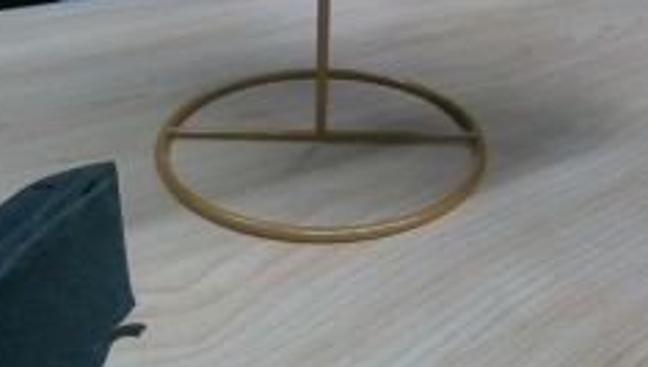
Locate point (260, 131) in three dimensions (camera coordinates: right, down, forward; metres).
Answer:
(-0.032, -0.026, 0.302)

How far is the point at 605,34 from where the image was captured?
434 mm

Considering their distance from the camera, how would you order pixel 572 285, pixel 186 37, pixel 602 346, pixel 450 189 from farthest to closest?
pixel 186 37 → pixel 450 189 → pixel 572 285 → pixel 602 346

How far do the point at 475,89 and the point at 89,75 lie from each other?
0.761 ft

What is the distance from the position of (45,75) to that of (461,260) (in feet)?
0.909

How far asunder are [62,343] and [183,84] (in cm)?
29.4

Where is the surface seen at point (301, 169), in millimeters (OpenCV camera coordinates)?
(-10, -6, 279)

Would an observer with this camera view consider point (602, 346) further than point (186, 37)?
No

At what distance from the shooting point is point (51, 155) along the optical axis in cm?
28.8

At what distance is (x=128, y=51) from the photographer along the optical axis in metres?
0.397

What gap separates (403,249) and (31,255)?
0.579 feet

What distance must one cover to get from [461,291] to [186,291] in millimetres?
98

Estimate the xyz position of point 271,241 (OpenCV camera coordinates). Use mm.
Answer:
(-20, 23, 238)

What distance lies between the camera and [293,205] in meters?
0.256

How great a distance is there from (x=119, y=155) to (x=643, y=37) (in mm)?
375

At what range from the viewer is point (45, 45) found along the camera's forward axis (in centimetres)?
40.5

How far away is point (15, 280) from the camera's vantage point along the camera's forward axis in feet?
0.220

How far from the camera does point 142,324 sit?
0.201 meters

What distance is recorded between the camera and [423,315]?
0.670 ft

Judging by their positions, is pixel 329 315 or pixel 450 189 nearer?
pixel 329 315

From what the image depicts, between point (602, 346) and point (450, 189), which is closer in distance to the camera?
point (602, 346)

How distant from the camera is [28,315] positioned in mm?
69

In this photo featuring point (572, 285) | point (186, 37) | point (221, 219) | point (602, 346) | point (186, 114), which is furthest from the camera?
point (186, 37)
